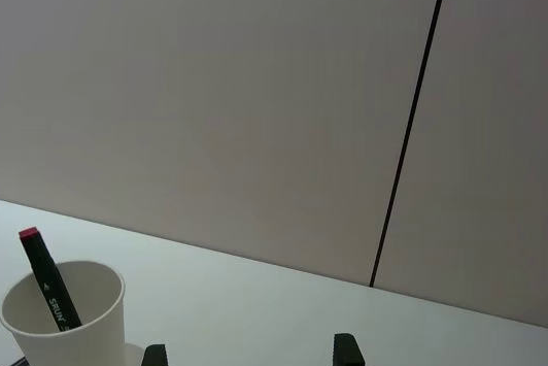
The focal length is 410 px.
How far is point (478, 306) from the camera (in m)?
0.455
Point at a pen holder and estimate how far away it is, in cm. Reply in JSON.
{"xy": [76, 363], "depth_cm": 29.2}
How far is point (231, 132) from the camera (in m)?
0.459
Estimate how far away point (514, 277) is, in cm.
42.2
